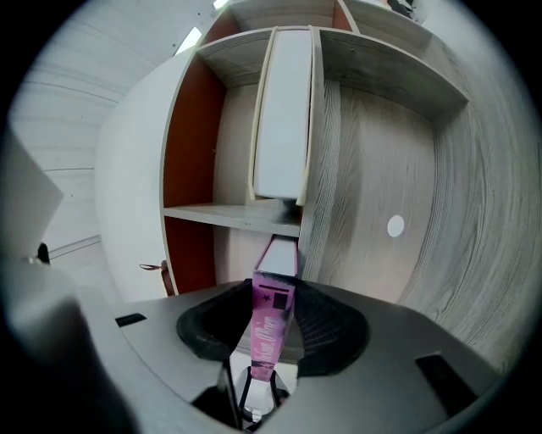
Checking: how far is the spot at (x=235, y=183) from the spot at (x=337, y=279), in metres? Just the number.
0.292
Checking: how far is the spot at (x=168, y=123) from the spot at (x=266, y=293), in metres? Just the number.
0.254
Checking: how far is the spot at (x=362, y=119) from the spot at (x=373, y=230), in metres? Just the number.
0.215
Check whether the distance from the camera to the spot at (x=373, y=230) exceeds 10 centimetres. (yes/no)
yes
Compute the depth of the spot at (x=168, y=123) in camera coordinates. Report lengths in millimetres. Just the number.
134
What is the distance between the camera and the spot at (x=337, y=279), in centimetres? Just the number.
23.8
